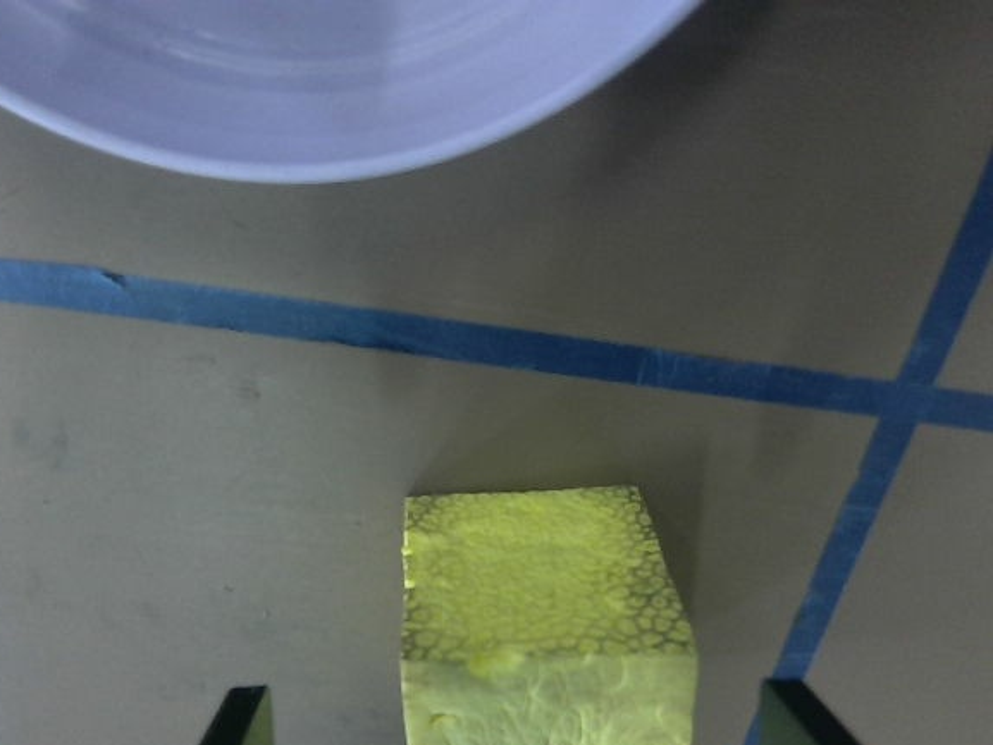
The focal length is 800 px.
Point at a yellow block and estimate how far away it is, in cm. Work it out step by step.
Position in the image: (548, 658)
Edge pixels: (403, 656), (696, 656)
Size in pixels = 696 − 403 = 293 px
Real size ≈ 5.6 cm
Depth = focal length × real size / size in pixels = 800 × 5.6 / 293 = 15.3 cm
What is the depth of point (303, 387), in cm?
19.1
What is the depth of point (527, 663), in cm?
15.3
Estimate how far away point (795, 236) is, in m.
0.176
